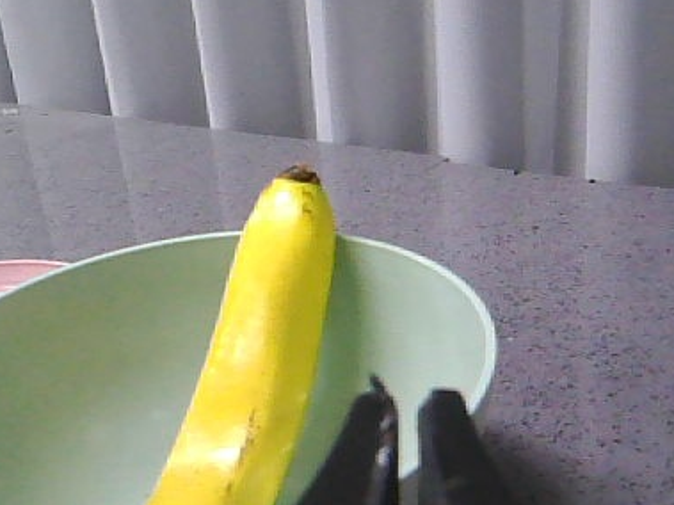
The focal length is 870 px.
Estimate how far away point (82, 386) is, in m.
0.347
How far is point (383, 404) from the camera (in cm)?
10.8
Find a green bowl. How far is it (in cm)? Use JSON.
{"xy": [11, 448], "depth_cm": 31.3}
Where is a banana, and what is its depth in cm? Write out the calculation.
Position in the image: (230, 457)
Edges: (206, 361), (307, 402)
Apparent span = √((307 − 206)² + (402 − 361)²) = 109 px
Real span ≈ 3.9 cm
Distance from the camera = focal length × real span / apparent span = 870 × 3.9 / 109 = 31.1 cm
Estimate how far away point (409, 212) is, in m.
0.652
